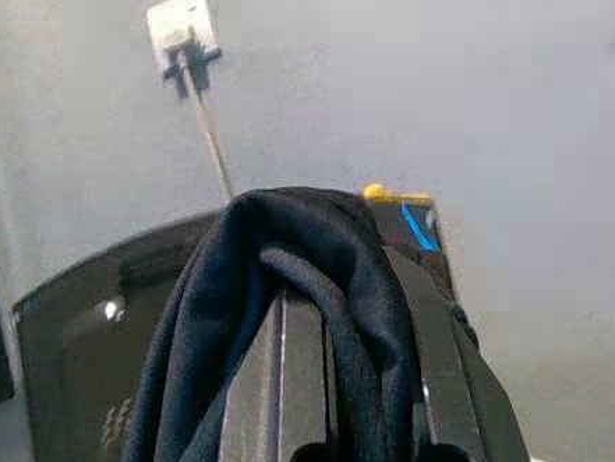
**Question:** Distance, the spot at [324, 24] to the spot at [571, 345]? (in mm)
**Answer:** A string stretched from the spot at [324, 24] to the spot at [571, 345] would measure 379 mm.

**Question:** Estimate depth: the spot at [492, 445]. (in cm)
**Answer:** The distance between the lens and the spot at [492, 445] is 7.0 cm.

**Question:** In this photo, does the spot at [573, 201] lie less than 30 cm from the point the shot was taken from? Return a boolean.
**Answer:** False

